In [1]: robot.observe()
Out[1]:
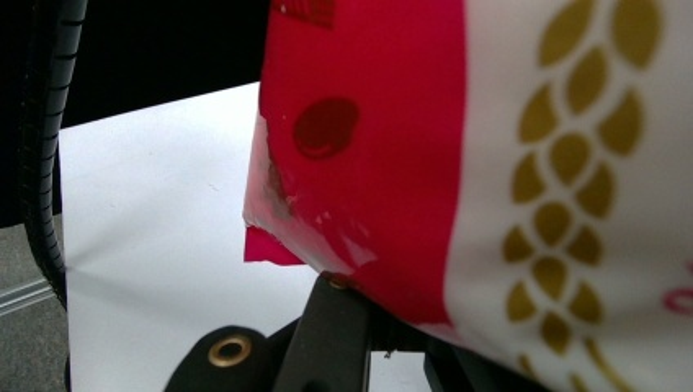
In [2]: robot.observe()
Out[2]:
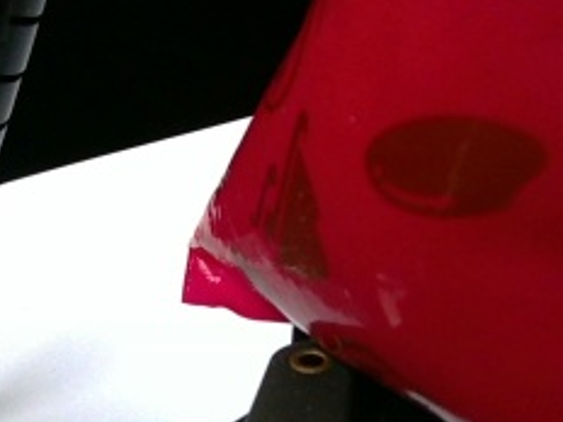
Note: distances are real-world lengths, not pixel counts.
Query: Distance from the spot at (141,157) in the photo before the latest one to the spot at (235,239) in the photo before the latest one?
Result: 0.139 meters.
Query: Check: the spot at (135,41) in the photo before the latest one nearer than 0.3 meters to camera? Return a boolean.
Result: False
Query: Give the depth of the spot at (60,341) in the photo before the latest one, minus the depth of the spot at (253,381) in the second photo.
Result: 0.670 meters.
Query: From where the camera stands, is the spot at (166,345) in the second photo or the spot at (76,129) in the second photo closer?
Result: The spot at (166,345) in the second photo.
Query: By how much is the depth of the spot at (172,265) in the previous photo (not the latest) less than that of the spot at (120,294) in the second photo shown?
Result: 0.063 meters.
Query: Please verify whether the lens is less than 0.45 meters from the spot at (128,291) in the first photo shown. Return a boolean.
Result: True
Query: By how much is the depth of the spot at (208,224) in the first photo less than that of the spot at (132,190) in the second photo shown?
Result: 0.128 meters.
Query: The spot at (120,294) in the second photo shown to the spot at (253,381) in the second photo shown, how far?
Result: 0.094 meters.
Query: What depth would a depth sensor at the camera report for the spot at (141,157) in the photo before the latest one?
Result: 0.294 meters.
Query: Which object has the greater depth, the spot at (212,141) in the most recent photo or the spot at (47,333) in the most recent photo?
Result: The spot at (212,141) in the most recent photo.
